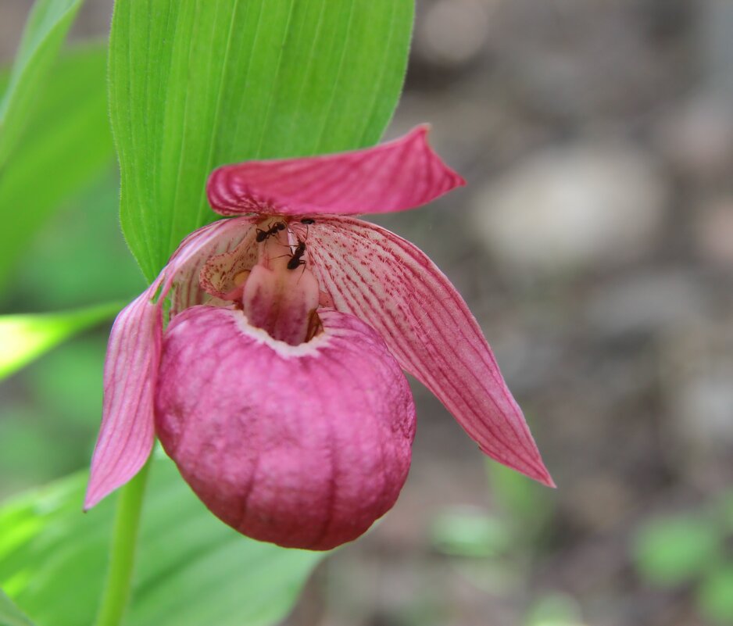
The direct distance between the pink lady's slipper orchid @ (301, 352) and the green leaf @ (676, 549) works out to thirty-one centimetres.
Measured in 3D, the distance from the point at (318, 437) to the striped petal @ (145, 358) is three centimetres.
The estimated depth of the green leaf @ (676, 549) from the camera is forty-seven centimetres.
